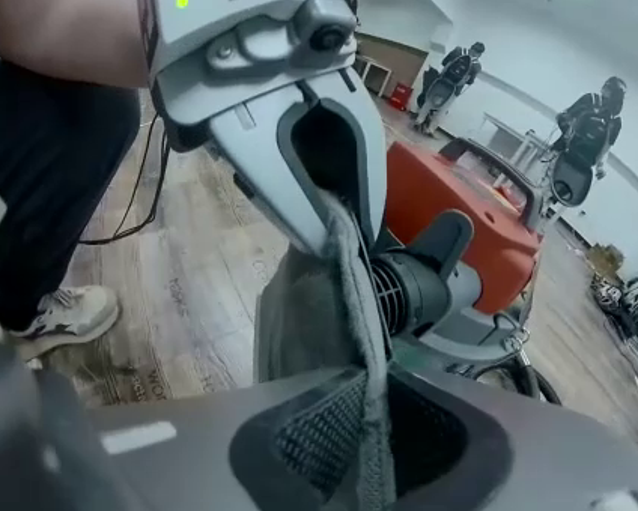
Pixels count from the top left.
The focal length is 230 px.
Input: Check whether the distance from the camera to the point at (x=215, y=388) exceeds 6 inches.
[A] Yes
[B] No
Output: [A]
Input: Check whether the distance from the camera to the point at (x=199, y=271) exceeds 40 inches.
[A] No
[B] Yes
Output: [A]
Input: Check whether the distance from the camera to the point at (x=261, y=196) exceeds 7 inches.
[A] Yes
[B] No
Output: [B]
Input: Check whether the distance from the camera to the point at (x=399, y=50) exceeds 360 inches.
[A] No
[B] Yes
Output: [A]
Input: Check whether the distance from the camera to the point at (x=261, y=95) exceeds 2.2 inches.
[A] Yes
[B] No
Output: [A]
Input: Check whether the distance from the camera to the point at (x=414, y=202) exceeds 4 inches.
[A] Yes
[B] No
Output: [A]
